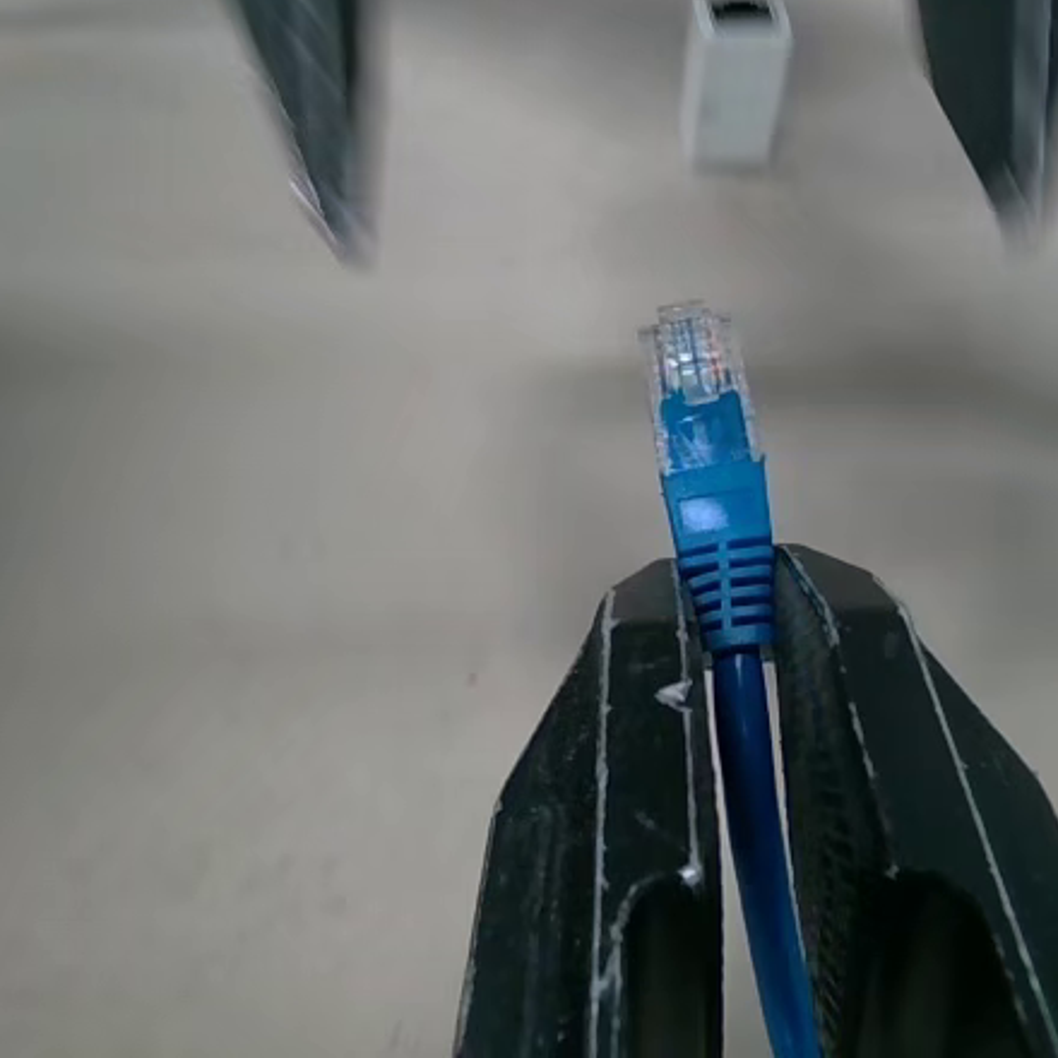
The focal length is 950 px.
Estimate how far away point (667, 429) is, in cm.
10.4
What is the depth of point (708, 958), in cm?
6.1
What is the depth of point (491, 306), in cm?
18.6
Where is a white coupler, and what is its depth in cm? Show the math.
Location: (734, 78)
Endpoints: (686, 76), (784, 84)
Span in pixels = sqrt((784 - 686)^2 + (84 - 76)^2) = 98 px
Actual span: about 2.0 cm
Depth = focal length * actual span / span in pixels = 950 * 2.0 / 98 = 19.4 cm
